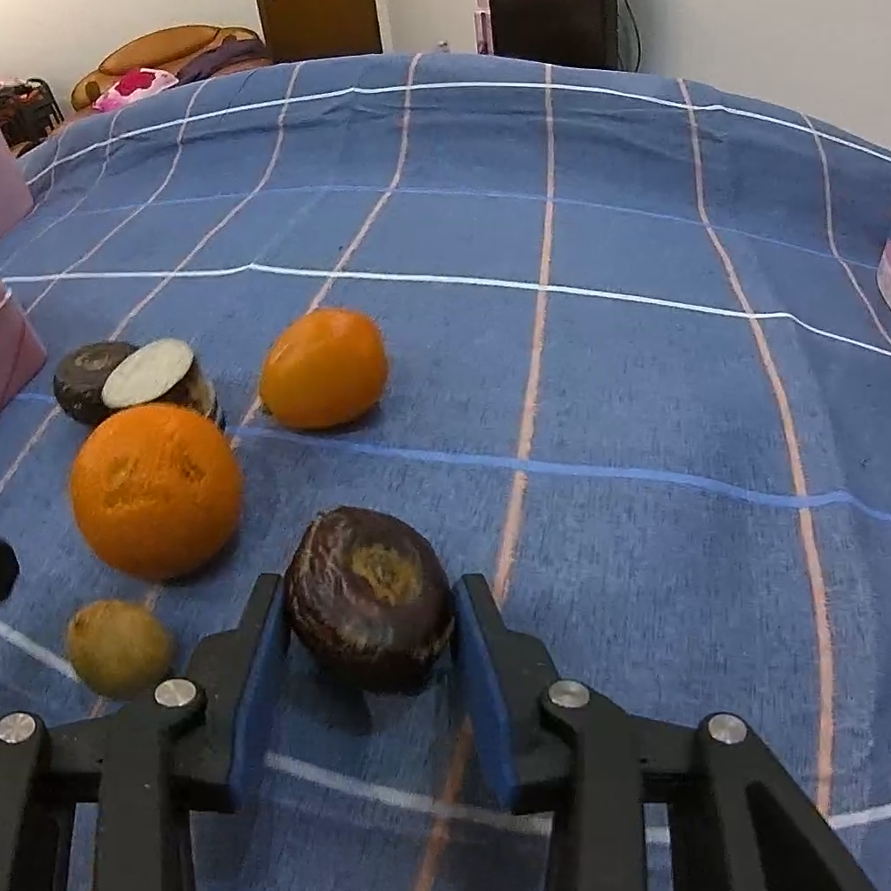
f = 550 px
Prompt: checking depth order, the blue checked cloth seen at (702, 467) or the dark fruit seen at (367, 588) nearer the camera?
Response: dark fruit

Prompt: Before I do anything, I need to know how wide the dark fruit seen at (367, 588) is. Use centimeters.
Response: 3.6

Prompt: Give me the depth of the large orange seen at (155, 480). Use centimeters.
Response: 12.0

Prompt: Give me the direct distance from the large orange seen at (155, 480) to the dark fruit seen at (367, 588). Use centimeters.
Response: 5.6

